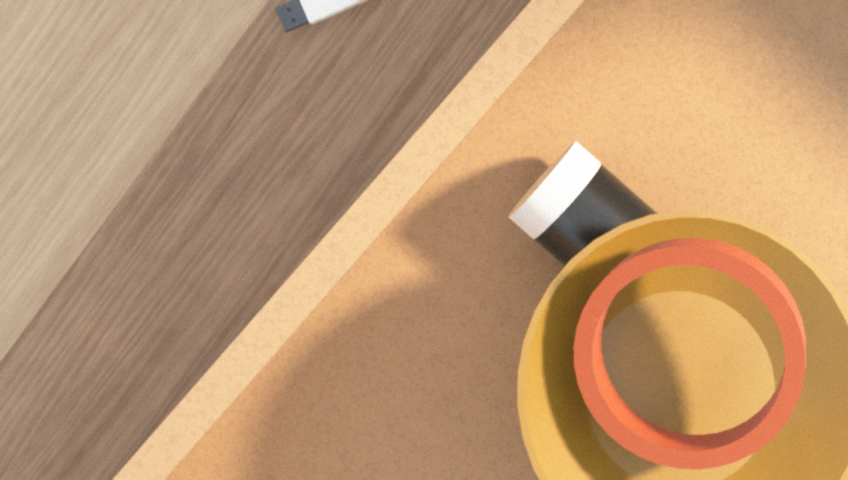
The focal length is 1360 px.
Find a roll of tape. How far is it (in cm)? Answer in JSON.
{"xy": [663, 439], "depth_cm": 56.0}
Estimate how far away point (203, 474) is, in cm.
64.3
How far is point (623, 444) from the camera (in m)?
0.555
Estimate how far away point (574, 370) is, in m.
0.577
